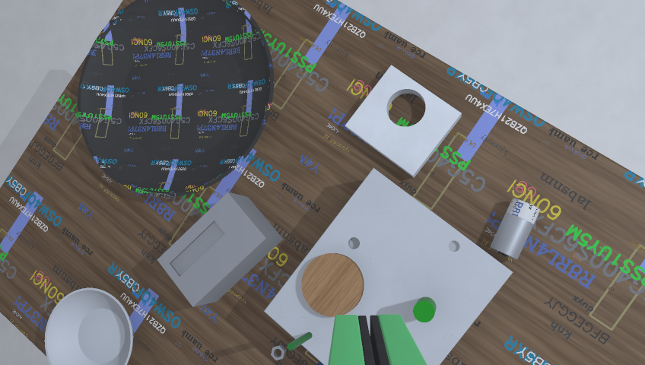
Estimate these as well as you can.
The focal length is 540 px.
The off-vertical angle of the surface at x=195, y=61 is 90 deg.
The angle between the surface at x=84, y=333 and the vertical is 90 deg.
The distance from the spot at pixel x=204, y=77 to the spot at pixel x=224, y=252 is 20 centimeters.
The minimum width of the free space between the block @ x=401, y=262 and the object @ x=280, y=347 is 3 centimeters.
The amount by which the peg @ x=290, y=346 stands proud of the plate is 6 centimeters.
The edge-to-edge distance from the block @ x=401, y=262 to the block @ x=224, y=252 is 4 centimeters.
